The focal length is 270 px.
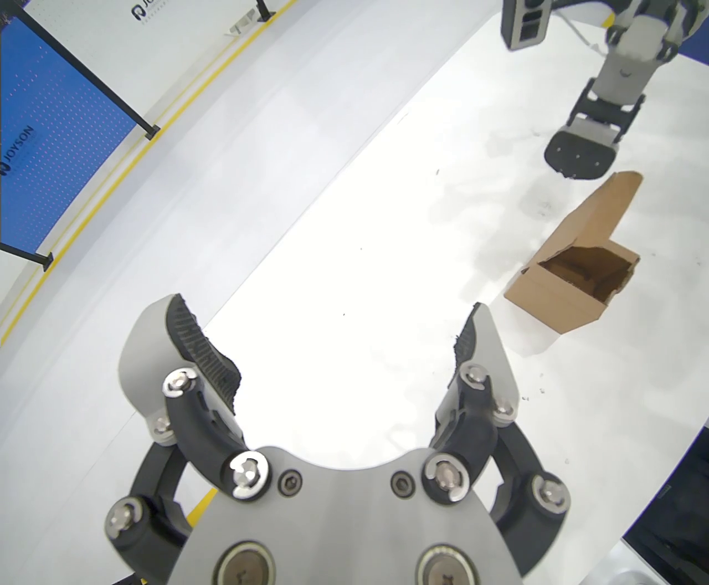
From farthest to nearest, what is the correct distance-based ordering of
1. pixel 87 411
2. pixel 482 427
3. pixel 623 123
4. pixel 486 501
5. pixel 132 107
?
pixel 132 107
pixel 87 411
pixel 486 501
pixel 623 123
pixel 482 427

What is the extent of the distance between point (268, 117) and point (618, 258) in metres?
2.012

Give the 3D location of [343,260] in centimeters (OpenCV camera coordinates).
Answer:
(-0.1, -6.0, 43.0)

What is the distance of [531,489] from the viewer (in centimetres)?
6.6

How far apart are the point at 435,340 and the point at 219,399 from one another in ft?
1.030

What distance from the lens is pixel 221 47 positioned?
2.128 m

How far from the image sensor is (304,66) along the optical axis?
1.753 m

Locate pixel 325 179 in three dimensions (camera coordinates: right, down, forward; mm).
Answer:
(-95, -631, 1401)

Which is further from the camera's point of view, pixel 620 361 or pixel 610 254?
pixel 620 361

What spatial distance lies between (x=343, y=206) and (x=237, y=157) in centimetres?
158.1

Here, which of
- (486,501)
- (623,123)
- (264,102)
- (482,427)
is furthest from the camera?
(264,102)

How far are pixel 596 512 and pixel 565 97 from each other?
58.1 cm

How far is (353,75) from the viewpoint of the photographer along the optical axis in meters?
1.574

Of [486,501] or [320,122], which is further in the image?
[320,122]

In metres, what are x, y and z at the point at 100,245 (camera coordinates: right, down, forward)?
(-1.803, -0.392, 1.869)

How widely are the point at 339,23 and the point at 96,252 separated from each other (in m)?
2.429

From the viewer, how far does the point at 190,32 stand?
190.0 centimetres

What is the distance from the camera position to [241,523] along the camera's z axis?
0.052 meters

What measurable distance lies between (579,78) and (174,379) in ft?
2.200

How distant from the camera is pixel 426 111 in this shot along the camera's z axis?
470 millimetres

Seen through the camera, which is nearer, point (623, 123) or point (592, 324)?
point (623, 123)

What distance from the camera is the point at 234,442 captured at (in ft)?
0.235

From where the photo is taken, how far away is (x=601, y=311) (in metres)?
0.224
